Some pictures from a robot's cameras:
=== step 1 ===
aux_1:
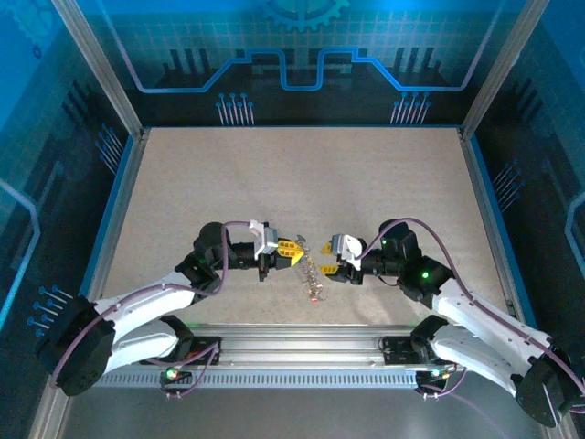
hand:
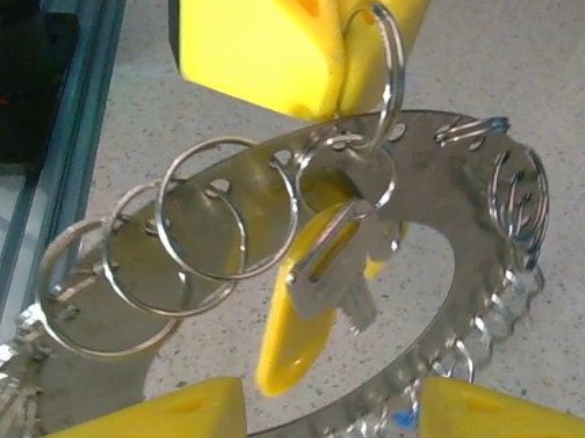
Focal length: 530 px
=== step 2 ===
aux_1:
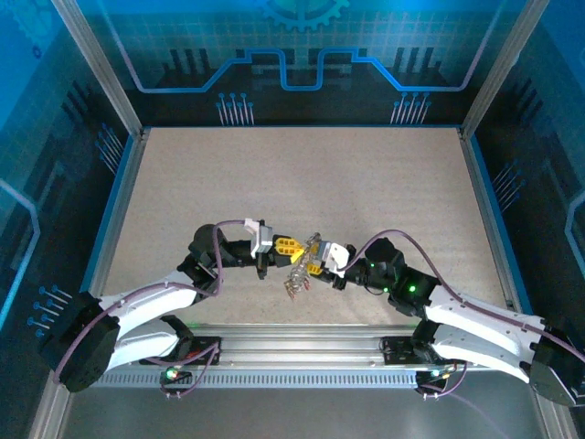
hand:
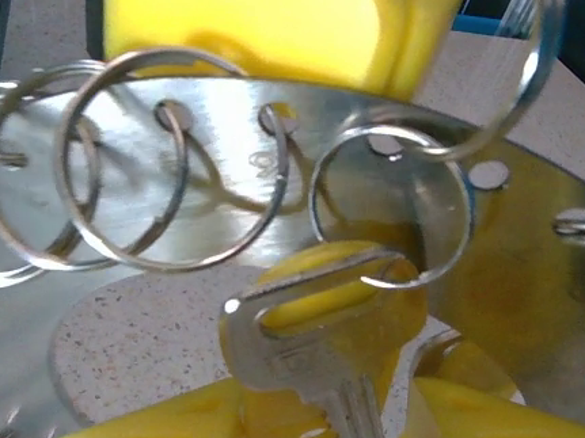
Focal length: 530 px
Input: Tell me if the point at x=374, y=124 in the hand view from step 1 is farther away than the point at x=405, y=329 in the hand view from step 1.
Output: no
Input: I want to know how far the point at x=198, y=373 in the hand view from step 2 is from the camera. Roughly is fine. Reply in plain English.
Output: From where the picture was taken, the point at x=198, y=373 in the hand view from step 2 is about 0.30 metres away.
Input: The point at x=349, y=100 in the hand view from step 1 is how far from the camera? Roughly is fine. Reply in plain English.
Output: The range from the camera to the point at x=349, y=100 in the hand view from step 1 is 0.09 metres.
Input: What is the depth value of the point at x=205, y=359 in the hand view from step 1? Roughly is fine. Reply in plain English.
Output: The depth of the point at x=205, y=359 in the hand view from step 1 is 0.30 metres.
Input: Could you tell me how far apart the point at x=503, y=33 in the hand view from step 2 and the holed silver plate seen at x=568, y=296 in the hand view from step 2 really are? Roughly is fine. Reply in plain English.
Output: The straight-line distance between the point at x=503, y=33 in the hand view from step 2 and the holed silver plate seen at x=568, y=296 in the hand view from step 2 is 0.88 metres.
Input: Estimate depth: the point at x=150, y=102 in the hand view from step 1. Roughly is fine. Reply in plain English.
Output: Judging by eye, the point at x=150, y=102 in the hand view from step 1 is 0.44 metres from the camera.
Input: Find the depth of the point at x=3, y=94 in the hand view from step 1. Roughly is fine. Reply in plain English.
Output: The point at x=3, y=94 in the hand view from step 1 lies at roughly 0.39 metres from the camera.
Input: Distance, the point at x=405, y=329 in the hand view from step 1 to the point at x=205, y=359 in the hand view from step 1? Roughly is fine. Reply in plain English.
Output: The real-world distance between the point at x=405, y=329 in the hand view from step 1 and the point at x=205, y=359 in the hand view from step 1 is approximately 0.12 metres.
